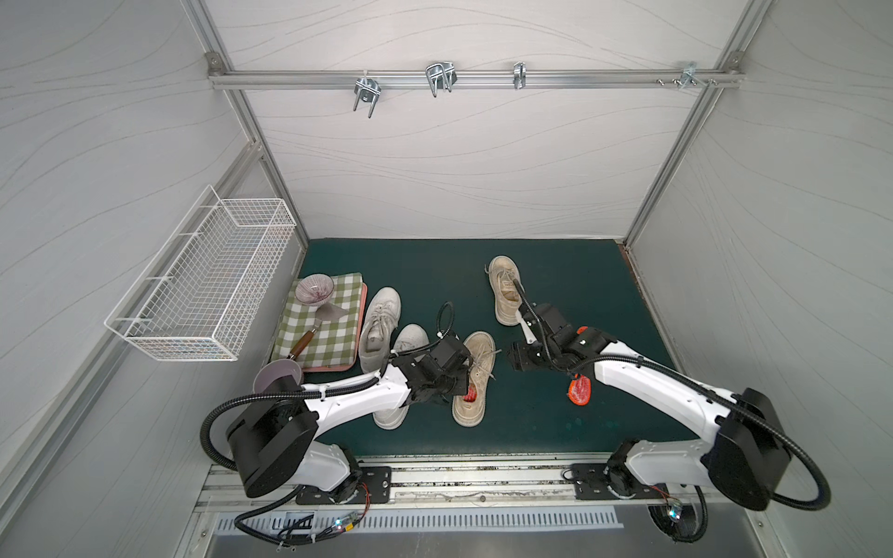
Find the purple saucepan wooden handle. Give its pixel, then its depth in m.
(267, 376), 0.868 m
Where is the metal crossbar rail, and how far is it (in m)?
(216, 79), 0.784 m
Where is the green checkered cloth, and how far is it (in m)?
(335, 342), 0.975 m
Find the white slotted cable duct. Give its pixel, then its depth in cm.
(341, 522), 69.8 cm
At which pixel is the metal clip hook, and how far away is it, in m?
(519, 77), 0.794 m
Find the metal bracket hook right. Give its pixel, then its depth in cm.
(689, 77), 77.5 cm
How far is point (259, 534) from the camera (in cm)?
67.9
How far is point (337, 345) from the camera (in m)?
0.965
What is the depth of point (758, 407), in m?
0.432
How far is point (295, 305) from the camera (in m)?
1.043
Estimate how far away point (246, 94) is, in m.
0.863
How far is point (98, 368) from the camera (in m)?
0.510
